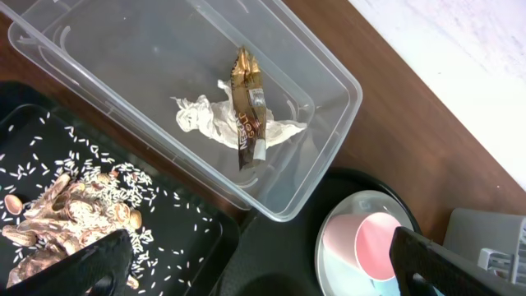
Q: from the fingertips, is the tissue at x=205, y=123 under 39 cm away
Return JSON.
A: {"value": true}
